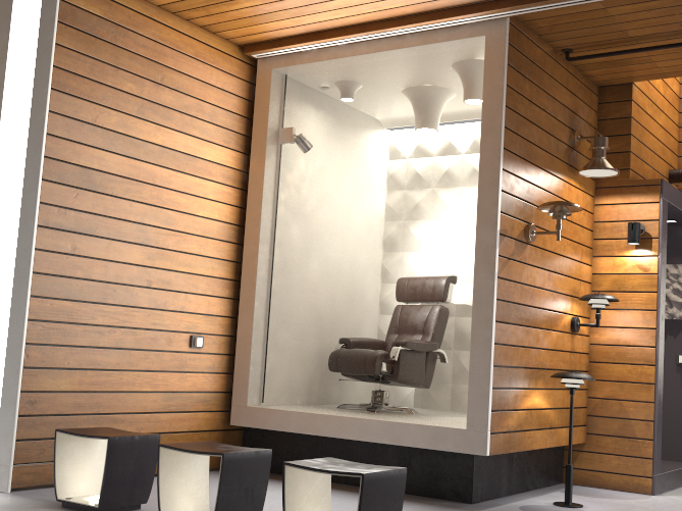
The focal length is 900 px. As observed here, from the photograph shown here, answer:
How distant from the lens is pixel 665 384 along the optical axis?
768 cm

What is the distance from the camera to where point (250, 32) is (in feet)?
20.8

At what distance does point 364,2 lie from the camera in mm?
5664

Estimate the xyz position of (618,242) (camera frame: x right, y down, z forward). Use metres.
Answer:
(2.10, -0.10, 6.77)

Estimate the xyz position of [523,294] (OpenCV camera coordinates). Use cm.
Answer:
(117, 25, 577)

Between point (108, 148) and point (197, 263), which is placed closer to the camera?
point (108, 148)

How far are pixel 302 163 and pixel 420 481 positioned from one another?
2.59 m

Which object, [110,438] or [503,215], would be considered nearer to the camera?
[110,438]

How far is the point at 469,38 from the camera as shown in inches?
226

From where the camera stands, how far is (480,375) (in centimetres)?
540

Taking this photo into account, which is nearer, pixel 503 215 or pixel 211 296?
pixel 503 215

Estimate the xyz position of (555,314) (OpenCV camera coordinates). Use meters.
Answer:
(1.49, 0.41, 6.22)

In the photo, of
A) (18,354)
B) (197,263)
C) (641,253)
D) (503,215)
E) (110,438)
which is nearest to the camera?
(110,438)

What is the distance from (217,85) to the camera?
6439 millimetres

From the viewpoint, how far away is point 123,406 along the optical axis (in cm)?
570

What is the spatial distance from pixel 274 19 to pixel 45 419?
2936mm

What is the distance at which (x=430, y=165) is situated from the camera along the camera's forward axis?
7.74m

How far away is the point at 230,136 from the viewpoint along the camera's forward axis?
6548 millimetres

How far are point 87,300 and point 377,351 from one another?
6.99ft

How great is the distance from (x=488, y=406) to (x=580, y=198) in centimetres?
207

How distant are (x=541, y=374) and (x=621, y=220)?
1528mm

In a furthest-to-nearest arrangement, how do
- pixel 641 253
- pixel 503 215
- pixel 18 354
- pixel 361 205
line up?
pixel 361 205, pixel 641 253, pixel 503 215, pixel 18 354

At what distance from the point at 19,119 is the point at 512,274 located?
3.11 m
